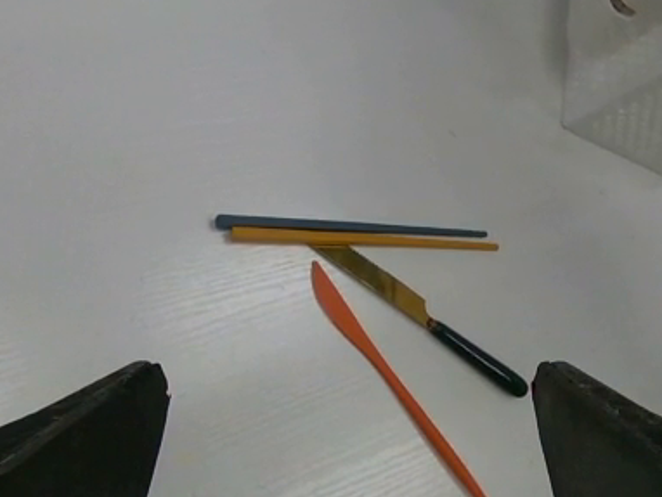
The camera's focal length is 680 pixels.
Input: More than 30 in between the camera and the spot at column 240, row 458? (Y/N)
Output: N.
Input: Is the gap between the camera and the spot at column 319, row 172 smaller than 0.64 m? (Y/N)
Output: Y.
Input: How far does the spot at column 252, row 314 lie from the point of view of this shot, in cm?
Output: 38.2 cm.
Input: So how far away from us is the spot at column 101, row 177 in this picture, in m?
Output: 0.367 m.
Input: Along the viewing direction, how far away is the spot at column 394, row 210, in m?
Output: 0.438 m.
